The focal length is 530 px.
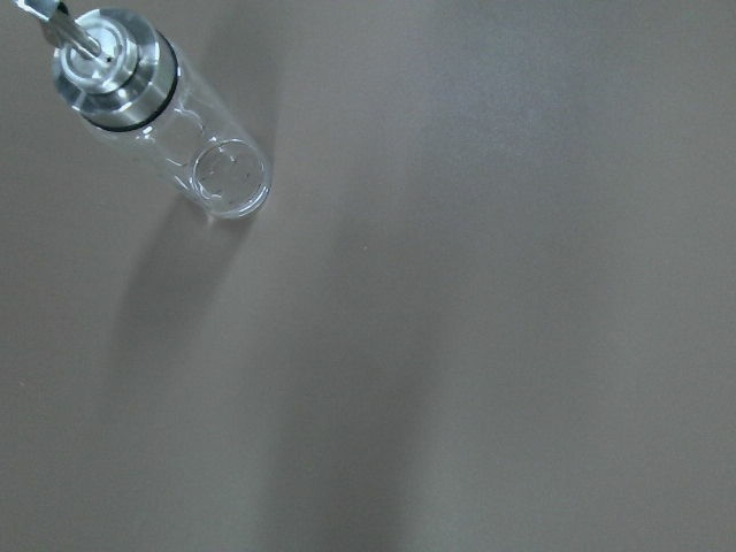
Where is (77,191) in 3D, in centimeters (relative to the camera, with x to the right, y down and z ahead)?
(-22.1, -6.3, 40.3)

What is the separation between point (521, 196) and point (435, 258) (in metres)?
0.075

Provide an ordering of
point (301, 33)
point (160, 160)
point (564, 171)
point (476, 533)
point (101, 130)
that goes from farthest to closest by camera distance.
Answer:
point (301, 33) > point (564, 171) > point (476, 533) > point (160, 160) > point (101, 130)

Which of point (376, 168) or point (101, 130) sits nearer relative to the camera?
point (101, 130)

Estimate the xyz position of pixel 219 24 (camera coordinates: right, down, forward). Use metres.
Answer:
(-0.116, -0.193, 0.410)

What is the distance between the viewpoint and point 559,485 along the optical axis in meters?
0.353

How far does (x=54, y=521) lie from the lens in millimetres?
374

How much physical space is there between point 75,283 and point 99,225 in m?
0.046

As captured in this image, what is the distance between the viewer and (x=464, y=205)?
1.245 feet

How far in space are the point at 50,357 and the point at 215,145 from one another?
0.217 m

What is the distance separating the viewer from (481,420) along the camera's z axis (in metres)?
0.361

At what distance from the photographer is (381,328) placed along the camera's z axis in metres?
0.374

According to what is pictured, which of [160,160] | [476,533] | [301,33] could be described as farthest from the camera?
[301,33]

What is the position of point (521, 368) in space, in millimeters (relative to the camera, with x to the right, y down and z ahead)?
(104, 64, 363)

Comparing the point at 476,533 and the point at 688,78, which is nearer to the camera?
the point at 476,533

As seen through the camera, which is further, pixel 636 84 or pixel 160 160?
pixel 636 84

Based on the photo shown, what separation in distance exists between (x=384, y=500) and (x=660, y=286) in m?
0.238

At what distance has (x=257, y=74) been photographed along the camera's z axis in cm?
40.3

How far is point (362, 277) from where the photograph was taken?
1.243 feet

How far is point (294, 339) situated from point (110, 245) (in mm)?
156

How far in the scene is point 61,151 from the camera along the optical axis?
408 millimetres

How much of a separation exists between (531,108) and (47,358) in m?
0.397

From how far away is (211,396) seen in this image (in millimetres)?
377
